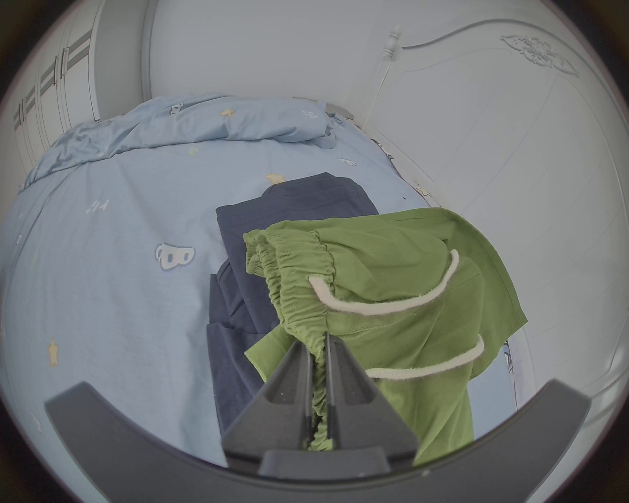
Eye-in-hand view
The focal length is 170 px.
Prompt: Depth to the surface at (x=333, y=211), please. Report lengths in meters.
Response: 0.246 m.

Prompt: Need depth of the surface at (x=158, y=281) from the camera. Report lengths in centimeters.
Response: 14.0 cm.

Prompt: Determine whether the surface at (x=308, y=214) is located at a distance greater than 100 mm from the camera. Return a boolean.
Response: True

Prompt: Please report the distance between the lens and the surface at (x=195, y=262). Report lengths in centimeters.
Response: 16.4 cm.

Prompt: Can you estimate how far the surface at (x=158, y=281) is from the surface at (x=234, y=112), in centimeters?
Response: 42.8 cm.

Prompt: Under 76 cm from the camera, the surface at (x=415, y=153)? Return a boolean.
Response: True

